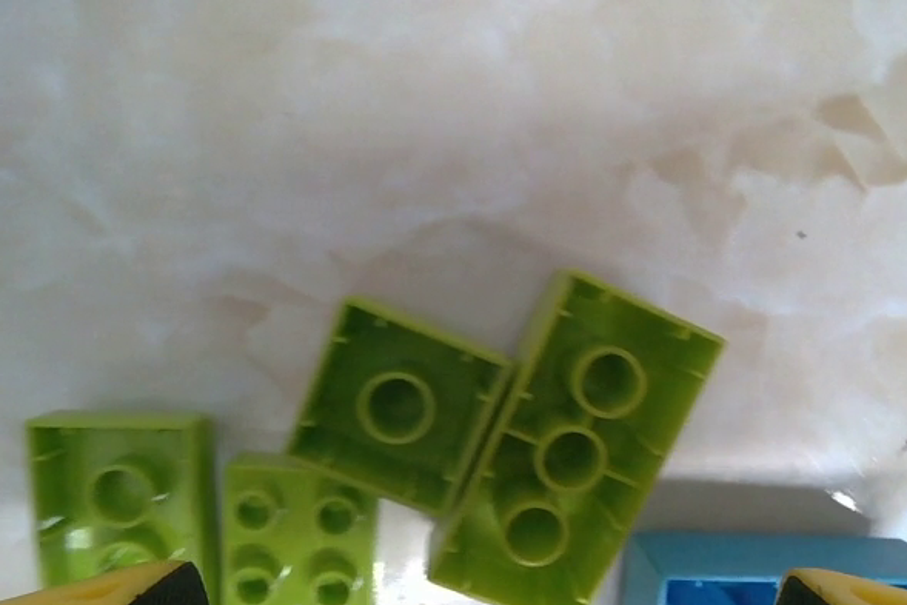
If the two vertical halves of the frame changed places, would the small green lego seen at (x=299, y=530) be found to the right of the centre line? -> Yes.
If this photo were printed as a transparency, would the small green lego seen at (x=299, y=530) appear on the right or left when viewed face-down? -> Right.
